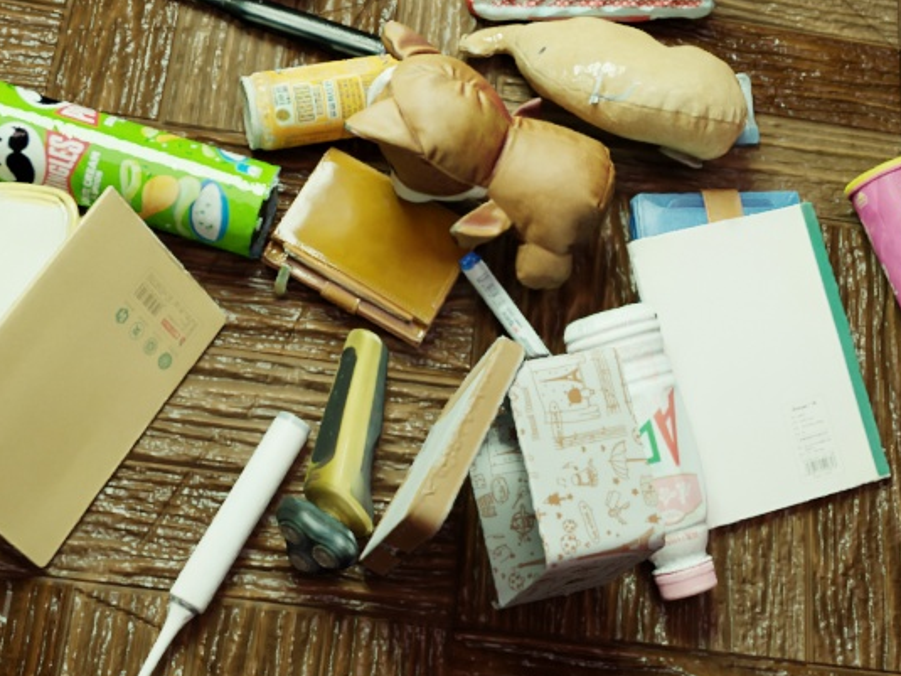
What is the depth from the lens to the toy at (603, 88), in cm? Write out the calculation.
Edges: (477, 29), (750, 128)
Real span across the line of sight ≈ 21.9 cm
Apparent span = sqrt((750 - 477)^2 + (128 - 29)^2) = 290 px
Focal length ≈ 1550 px
Distance from the camera = focal length * real span / apparent span = 1550 * 21.9 / 290 = 117.1 cm
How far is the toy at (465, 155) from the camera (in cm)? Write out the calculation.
Edges: (368, 97), (595, 231)
Real span across the line of sight ≈ 18.7 cm
Apparent span = sqrt((595 - 368)^2 + (231 - 97)^2) = 264 px
Distance from the camera = focal length * real span / apparent span = 1550 * 18.7 / 264 = 109.8 cm
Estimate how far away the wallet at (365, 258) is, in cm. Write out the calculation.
Edges: (292, 201), (451, 290)
Real span across the line of sight ≈ 13.1 cm
Apparent span = sqrt((451 - 292)^2 + (290 - 201)^2) = 182 px
Distance from the camera = focal length * real span / apparent span = 1550 * 13.1 / 182 = 111.6 cm
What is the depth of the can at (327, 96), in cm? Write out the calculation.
Edges: (240, 88), (395, 64)
Real span across the line of sight ≈ 11.6 cm
Apparent span = sqrt((395 - 240)^2 + (88 - 64)^2) = 157 px
Distance from the camera = focal length * real span / apparent span = 1550 * 11.6 / 157 = 114.5 cm
